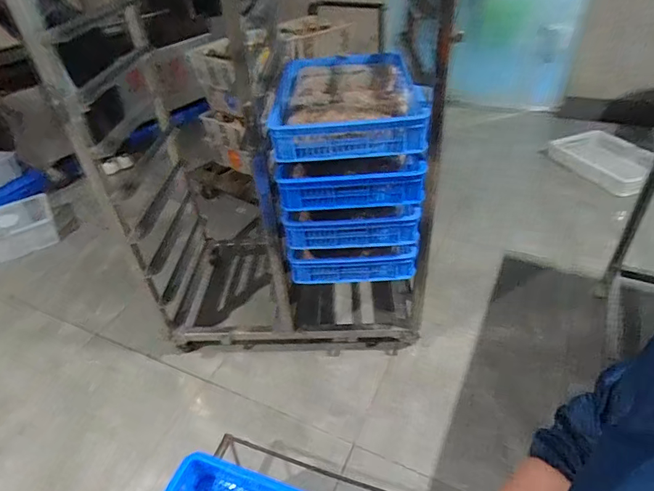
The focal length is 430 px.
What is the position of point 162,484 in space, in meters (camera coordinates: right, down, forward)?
(-0.501, 0.727, 1.315)

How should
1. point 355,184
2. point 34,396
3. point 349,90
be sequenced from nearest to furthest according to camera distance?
1. point 355,184
2. point 349,90
3. point 34,396

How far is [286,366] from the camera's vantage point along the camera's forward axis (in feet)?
5.226

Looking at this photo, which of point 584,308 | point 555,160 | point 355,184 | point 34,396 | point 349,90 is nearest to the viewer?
point 355,184

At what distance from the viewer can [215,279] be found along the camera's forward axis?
205.1 centimetres

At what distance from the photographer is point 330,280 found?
1353 millimetres

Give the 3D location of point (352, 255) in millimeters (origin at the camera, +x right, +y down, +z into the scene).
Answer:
(78, 29, 1296)

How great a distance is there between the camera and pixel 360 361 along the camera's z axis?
1.589 meters

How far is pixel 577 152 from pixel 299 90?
162.7 cm

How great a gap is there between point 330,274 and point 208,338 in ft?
1.910

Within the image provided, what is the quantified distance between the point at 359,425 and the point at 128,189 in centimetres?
105.2

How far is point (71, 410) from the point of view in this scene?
58.41 inches

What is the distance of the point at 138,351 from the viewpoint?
66.43 inches

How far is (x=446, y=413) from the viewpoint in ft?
4.663

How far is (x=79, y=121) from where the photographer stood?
1.158m

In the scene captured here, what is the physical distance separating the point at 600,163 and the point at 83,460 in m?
2.493

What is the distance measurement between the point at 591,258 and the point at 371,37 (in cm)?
174.6

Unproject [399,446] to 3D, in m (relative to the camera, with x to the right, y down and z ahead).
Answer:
(0.229, 0.633, 1.357)

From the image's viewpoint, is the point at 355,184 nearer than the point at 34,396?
Yes

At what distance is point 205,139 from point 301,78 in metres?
1.116

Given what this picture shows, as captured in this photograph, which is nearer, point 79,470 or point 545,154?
point 79,470

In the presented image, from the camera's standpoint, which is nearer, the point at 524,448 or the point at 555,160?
the point at 524,448

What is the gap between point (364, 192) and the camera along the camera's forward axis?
3.784 ft
